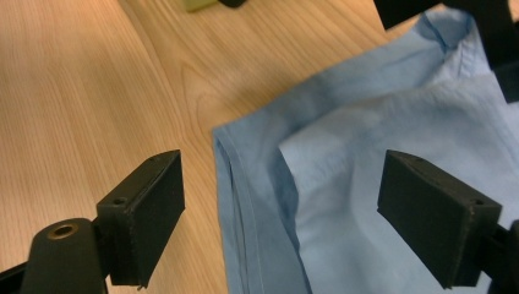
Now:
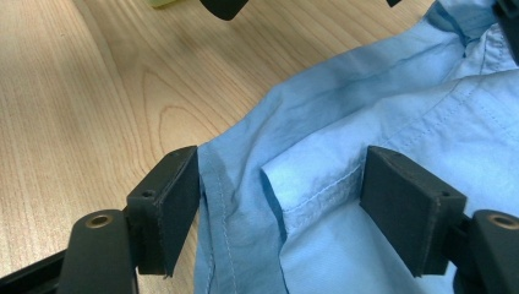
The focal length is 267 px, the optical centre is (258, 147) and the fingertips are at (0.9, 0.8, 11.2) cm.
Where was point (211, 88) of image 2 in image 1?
[237, 81]
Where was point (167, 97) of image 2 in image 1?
[202, 87]
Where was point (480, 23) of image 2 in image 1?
[456, 34]
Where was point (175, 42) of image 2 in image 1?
[206, 41]
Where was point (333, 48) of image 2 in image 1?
[338, 52]
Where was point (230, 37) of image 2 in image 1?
[251, 38]
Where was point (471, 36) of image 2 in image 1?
[450, 44]
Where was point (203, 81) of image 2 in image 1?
[230, 75]
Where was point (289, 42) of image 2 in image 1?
[300, 44]
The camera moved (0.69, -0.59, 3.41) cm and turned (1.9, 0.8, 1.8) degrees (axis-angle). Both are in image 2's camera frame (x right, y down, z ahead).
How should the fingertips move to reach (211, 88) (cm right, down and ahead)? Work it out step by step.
In image 1: (237, 81)
Lens distortion: small
With the camera's turn undone = (237, 81) rotated by (-1.9, -0.8, -1.8) degrees = (232, 91)
Parallax in x = 232 - 211 = 21 px
Pixels from centre = 232 - 258 = -26 px
Depth = (focal length * move right - pixels from centre * move ahead) / parallax = (267 * 0.69 - (-26) * 3.41) / 21 = (184.23 - (-88.66)) / 21 = 272.89 / 21 = 13.0 cm
Right of the camera = (x - centre x) * depth / focal length = (211 - 258) * 13.0 / 267 = -2.3 cm
Down from the camera = (y - centre y) * depth / focal length = (88 - 147) * 13.0 / 267 = -2.9 cm
From the fingertips = (right, down, depth) - fingertips = (-2.3, -2.9, 13.0) - (0.9, 0.8, 11.2) = (-3.2, -3.7, 1.8) cm
If I closed now, would that point be between the fingertips? no
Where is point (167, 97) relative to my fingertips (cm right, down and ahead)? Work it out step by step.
In image 1: (202, 87)
Lens distortion: small
With the camera's turn undone = (202, 87) rotated by (-1.9, -0.8, -1.8) degrees = (197, 98)
Parallax in x = 197 - 167 = 30 px
Pixels from centre = 197 - 258 = -61 px
Depth = (focal length * move right - pixels from centre * move ahead) / parallax = (267 * 0.69 - (-61) * 3.41) / 30 = (184.23 - (-208.01)) / 30 = 392.24 / 30 = 13.1 cm
Right of the camera = (x - centre x) * depth / focal length = (167 - 258) * 13.1 / 267 = -4.5 cm
Down from the camera = (y - centre y) * depth / focal length = (97 - 147) * 13.1 / 267 = -2.5 cm
From the fingertips = (right, down, depth) - fingertips = (-4.5, -2.5, 13.1) - (0.9, 0.8, 11.2) = (-5.4, -3.3, 1.9) cm
If I closed now, would that point be between the fingertips? no
